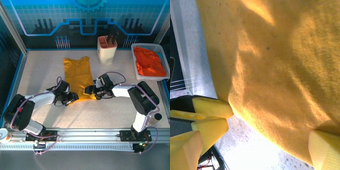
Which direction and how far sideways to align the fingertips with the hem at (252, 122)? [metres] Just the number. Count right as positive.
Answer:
-0.002
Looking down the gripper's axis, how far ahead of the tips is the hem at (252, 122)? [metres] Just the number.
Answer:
0.043
